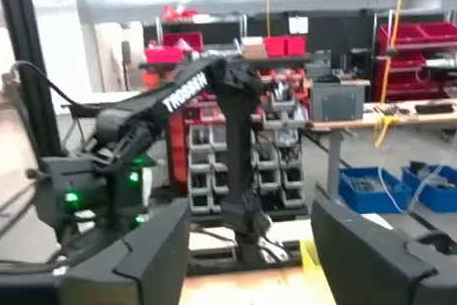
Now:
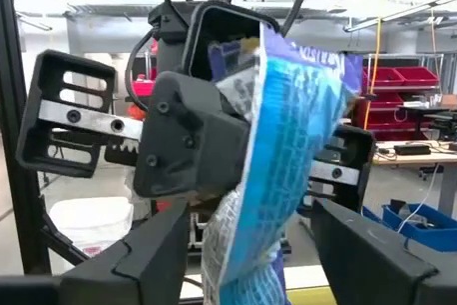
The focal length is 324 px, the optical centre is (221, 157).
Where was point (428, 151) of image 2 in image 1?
[451, 109]
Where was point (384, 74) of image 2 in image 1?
[406, 32]
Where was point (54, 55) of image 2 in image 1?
moved
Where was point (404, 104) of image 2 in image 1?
[427, 63]
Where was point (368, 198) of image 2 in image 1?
[387, 160]
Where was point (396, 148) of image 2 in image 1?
[417, 108]
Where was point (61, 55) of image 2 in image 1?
moved
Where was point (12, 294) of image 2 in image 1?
on the gripper
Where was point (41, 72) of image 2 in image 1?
moved
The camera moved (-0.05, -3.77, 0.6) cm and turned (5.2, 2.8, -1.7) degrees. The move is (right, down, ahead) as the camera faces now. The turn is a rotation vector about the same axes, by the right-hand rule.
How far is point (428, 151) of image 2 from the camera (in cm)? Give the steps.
Match in image 1: (451, 109)
Lens distortion: small
With the camera's turn undone = (451, 109) rotated by (-5.2, -2.8, 1.7) degrees = (427, 146)
Parallax in y = 146 − 151 = -5 px, too small to triangulate
Depth by eye ≈ 254.5 cm
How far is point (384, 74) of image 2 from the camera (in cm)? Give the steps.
Match in image 1: (406, 32)
Lens distortion: small
With the camera's turn undone = (406, 32) rotated by (-5.2, -2.8, 1.7) degrees = (384, 72)
Parallax in y = 72 − 74 = -2 px, too small to triangulate
Depth by eye ≈ 519.7 cm
